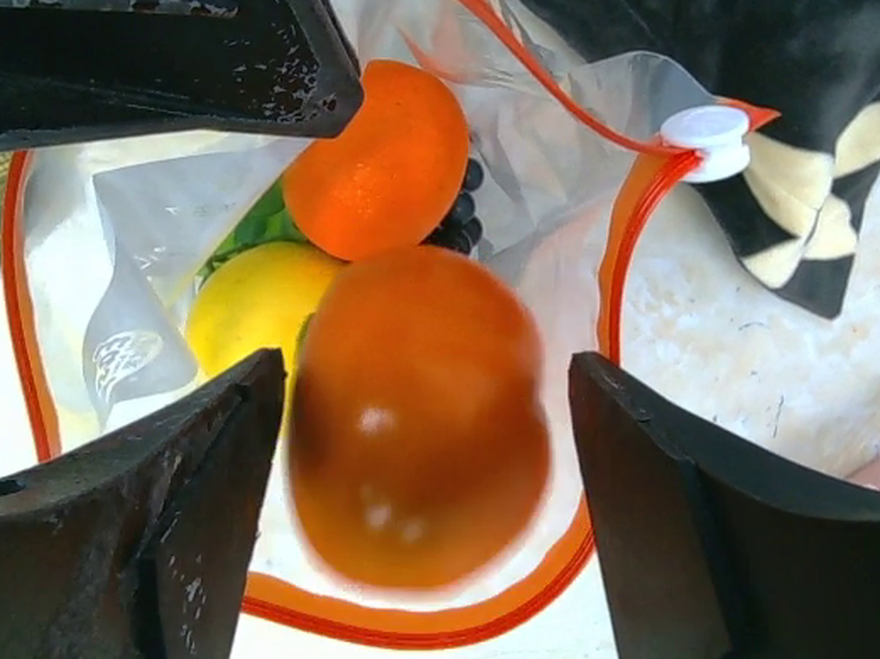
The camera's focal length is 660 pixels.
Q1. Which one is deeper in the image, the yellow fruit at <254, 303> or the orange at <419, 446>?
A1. the yellow fruit

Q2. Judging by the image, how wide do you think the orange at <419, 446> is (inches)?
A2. 2.2 in

